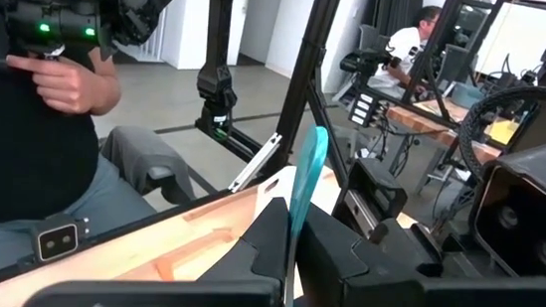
nearer to lens (the point at (440, 87) / the point at (285, 164)): point at (285, 164)
less depth (the point at (189, 161) vs the seated person at (18, 141)): seated person at (18, 141)
the point at (41, 226) camera depth (mm): 385
camera range to the point at (55, 263) (mm): 404
the point at (501, 259) depth from viewpoint (mm): 134
the point at (290, 229) distance from viewpoint (mm): 87
